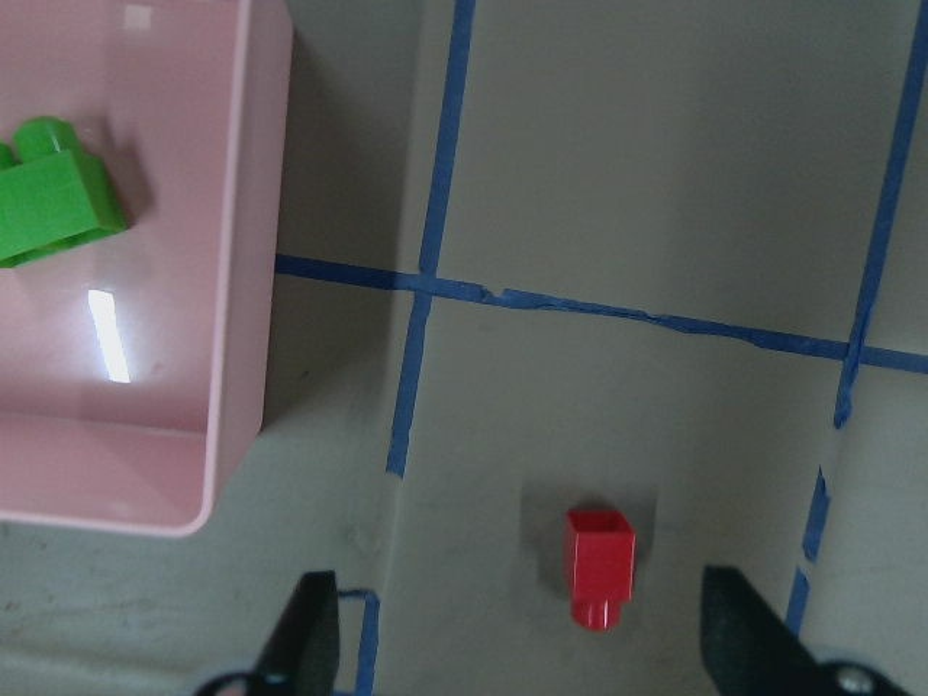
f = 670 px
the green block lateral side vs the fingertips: left
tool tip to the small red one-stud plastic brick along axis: 7.0 inches
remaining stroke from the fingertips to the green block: 6.3 inches
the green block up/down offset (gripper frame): up 4.4 inches
